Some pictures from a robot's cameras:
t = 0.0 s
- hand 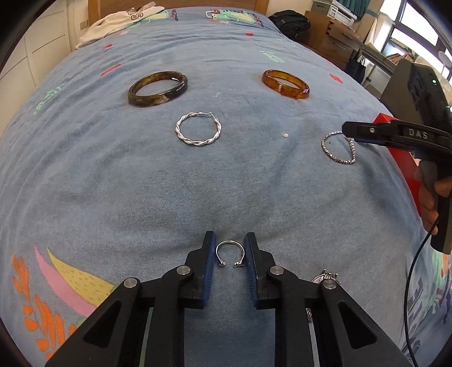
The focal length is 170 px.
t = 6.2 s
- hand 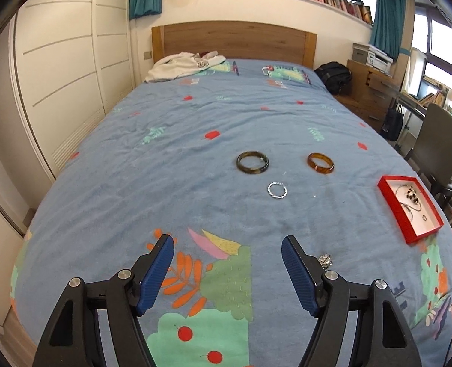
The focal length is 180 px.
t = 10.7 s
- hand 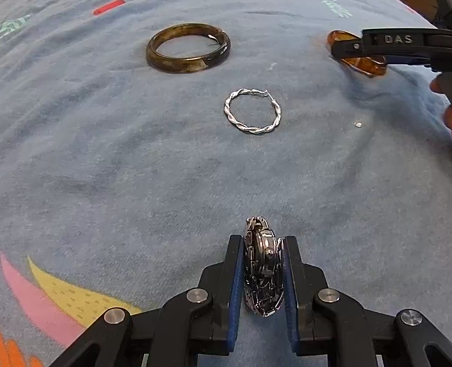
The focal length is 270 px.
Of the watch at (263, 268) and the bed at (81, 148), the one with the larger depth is the bed.
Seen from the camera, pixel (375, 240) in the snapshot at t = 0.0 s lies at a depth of 12.0 centimeters.
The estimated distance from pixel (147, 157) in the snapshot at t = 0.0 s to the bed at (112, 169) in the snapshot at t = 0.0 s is 3.1 centimeters.
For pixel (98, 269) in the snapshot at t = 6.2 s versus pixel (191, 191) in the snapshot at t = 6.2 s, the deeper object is pixel (191, 191) in the snapshot at t = 6.2 s.
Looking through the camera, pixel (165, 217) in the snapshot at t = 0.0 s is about 10.8 centimeters away.
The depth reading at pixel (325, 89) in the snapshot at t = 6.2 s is 119.3 centimeters.
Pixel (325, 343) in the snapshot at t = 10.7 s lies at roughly 6.3 centimeters from the camera.
